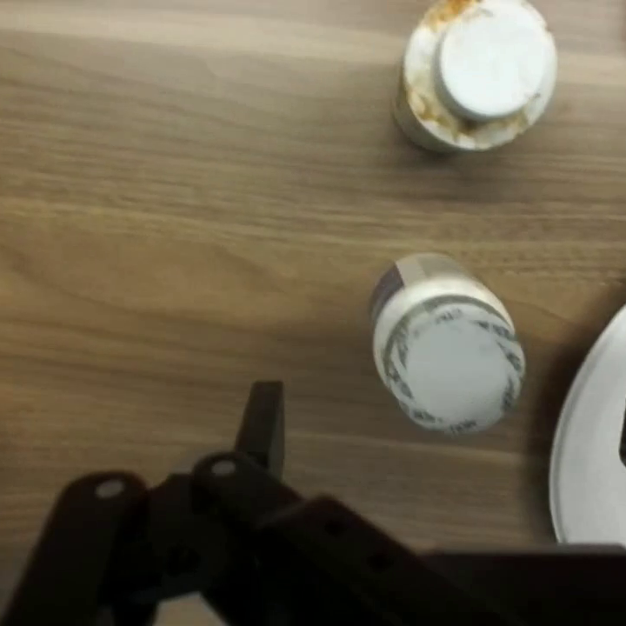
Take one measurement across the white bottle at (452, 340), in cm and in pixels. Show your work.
Physical size ≈ 4.1 cm
Edges: (377, 370), (510, 317)
Size in the image = sqrt((510 - 377)^2 + (370 - 317)^2) = 143 px
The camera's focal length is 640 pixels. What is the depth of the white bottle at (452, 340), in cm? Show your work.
Distance from the camera = focal length * physical size / size in the image = 640 * 4.1 / 143 = 18.3 cm
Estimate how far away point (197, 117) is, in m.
0.250
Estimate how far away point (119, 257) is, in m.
0.264
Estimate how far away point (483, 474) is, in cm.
28.1
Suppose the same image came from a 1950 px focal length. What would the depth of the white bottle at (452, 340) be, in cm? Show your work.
Distance from the camera = focal length * physical size / size in the image = 1950 * 4.1 / 143 = 55.9 cm
